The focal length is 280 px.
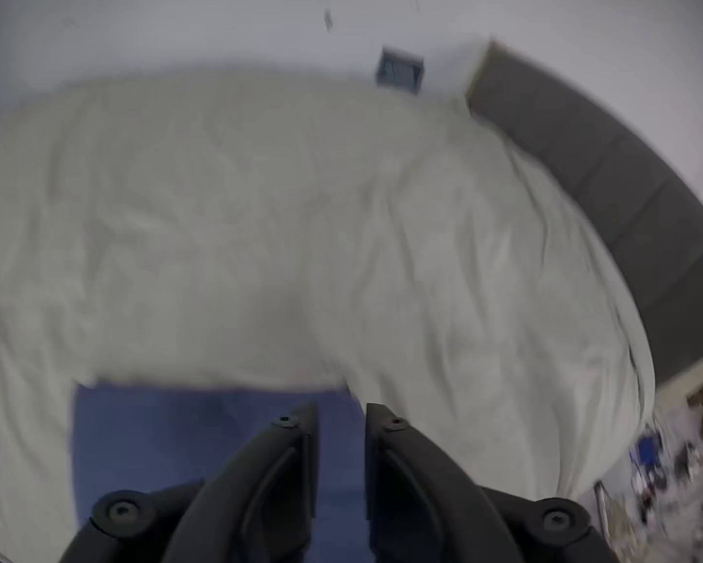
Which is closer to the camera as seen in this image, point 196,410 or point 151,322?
point 196,410

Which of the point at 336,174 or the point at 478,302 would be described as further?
the point at 336,174

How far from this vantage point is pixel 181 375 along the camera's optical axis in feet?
0.593

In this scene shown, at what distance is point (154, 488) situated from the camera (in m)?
0.124

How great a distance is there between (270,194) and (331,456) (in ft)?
0.929

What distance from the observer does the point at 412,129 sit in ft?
1.892

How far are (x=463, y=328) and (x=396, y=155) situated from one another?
1.070ft

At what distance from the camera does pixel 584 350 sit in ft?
1.053

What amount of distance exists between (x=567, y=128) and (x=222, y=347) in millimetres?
872

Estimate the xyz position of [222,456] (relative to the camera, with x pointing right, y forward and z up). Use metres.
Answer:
(-0.088, 0.154, -0.121)

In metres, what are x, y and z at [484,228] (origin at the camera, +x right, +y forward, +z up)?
(0.210, 0.402, 0.083)

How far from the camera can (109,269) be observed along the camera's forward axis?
0.661ft

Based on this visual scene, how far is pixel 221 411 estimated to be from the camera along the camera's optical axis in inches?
6.85

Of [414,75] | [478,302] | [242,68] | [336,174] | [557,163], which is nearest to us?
[478,302]

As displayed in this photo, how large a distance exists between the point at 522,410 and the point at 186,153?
533 millimetres

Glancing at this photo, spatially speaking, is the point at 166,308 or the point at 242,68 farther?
the point at 242,68

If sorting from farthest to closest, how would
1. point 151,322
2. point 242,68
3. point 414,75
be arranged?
point 414,75 → point 242,68 → point 151,322

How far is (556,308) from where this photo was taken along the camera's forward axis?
35.4 centimetres

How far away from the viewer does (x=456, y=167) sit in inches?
19.60

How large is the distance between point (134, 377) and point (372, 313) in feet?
0.716

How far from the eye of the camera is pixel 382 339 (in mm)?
252

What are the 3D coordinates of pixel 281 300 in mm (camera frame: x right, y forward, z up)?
(-63, 245, -17)

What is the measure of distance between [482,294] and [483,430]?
16.4 centimetres
